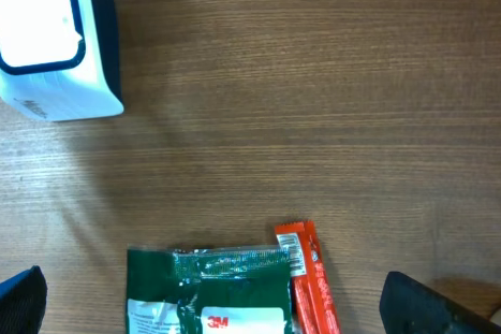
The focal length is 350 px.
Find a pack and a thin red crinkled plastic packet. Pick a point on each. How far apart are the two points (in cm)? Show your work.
Pack: at (208, 295), depth ≈ 26.1 cm
Thin red crinkled plastic packet: at (296, 234), depth ≈ 27.0 cm
Offset across the image ≈ 8.1 cm
Depth offset = 27.0 − 26.1 = 0.9 cm
Distance = √(offset across the image² + depth offset²) = √(8.1² + 0.9²) = 8.1 cm
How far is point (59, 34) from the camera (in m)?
0.246
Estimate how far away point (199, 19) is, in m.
0.308
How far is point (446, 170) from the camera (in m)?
0.270
